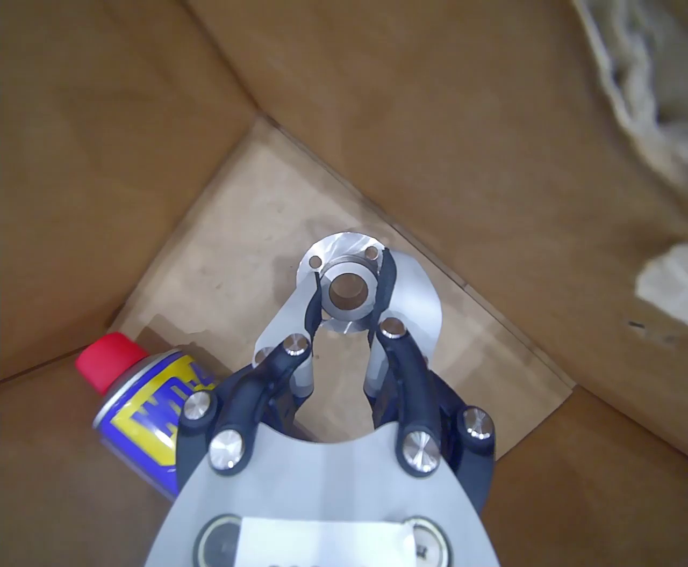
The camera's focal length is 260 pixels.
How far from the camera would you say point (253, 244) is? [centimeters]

17.0 cm

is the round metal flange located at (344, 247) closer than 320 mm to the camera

yes

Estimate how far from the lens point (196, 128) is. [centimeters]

12.8 cm

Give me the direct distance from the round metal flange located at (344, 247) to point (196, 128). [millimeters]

97 mm

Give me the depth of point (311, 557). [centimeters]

4.2 cm

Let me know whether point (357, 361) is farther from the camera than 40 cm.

no

